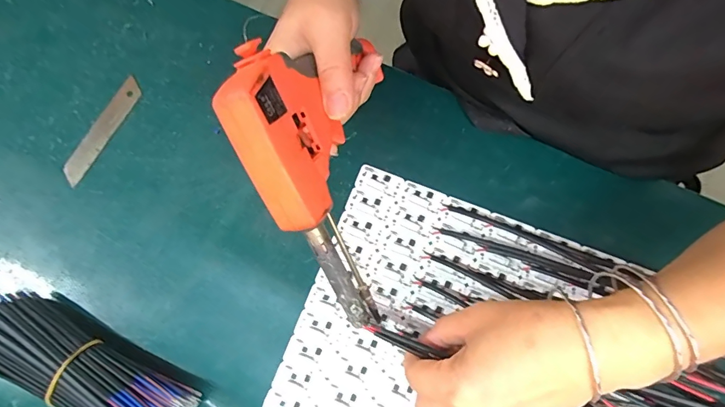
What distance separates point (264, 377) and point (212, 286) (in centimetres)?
7.6

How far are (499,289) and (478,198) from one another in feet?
0.23

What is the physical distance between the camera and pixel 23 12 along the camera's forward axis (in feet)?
1.19

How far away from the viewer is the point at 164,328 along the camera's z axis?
0.31 metres

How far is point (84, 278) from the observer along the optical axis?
12.33 inches

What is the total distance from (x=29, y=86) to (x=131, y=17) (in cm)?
9.8

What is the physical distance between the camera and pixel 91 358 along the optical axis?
27.5 centimetres

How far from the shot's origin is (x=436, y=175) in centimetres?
34.1

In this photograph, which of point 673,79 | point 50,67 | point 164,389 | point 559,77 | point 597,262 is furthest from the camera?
point 50,67

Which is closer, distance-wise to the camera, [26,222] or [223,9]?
[26,222]

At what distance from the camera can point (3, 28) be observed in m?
0.36

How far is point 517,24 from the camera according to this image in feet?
0.68

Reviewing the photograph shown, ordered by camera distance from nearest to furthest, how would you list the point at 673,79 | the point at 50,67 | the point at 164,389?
the point at 673,79 < the point at 164,389 < the point at 50,67

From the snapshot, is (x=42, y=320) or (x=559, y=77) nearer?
(x=559, y=77)

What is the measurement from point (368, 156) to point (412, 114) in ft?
0.16

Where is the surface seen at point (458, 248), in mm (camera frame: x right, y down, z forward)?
(72, 34, 323)

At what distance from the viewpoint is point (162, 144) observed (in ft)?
1.12

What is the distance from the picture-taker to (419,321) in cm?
30.9

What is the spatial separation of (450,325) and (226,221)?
18.2 cm

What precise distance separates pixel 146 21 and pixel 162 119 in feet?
0.30

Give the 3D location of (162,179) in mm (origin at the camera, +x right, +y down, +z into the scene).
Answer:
(-156, -17, 339)

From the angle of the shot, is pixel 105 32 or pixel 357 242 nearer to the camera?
pixel 357 242

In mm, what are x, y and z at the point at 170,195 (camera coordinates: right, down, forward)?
(-149, -5, 335)
